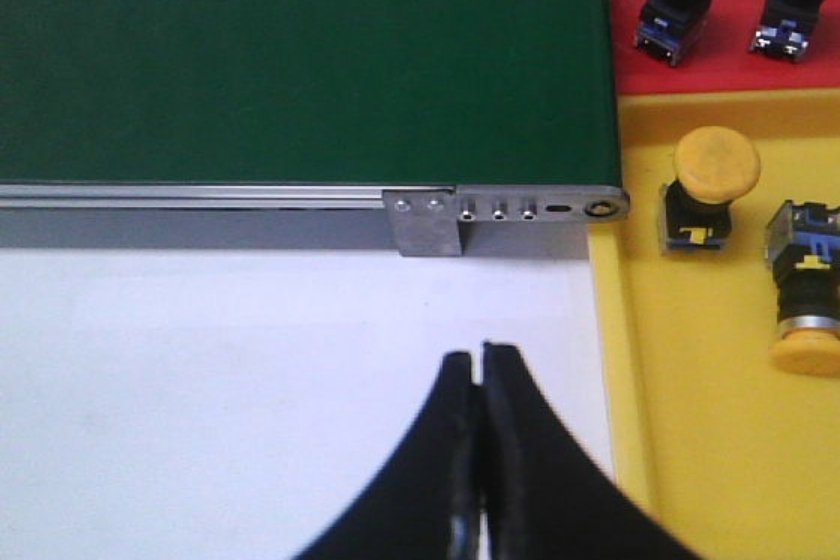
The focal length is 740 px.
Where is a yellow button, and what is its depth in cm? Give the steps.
Position in the image: (714, 161)
Endpoints: (675, 165), (759, 165)
Size in pixels = 759 - 675 = 84 px
Physical size ~ 3.6 cm
Depth = focal length * physical size / size in pixels = 740 * 3.6 / 84 = 31.7 cm
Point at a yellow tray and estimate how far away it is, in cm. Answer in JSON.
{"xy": [798, 478], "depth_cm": 33.7}
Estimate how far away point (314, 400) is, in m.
0.366
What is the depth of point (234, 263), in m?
0.404
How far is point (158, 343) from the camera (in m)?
0.384
